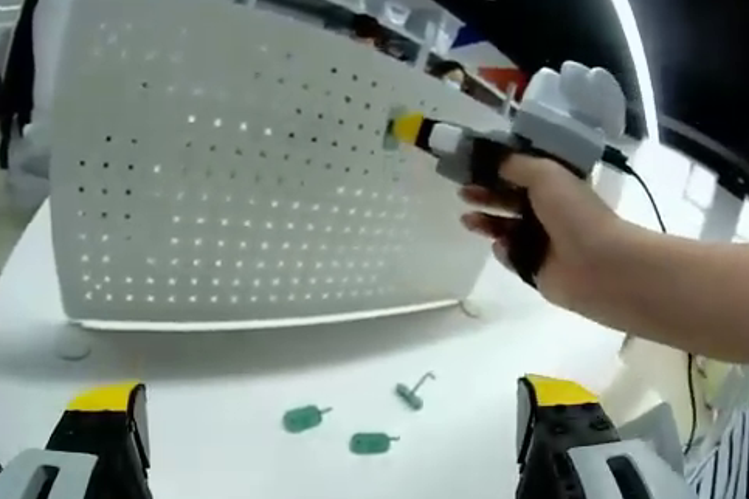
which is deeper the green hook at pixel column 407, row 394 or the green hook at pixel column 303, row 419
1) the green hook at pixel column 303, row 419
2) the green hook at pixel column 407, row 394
2) the green hook at pixel column 407, row 394
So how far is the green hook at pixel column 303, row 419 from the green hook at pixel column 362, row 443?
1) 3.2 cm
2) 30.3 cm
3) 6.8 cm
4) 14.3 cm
3) 6.8 cm
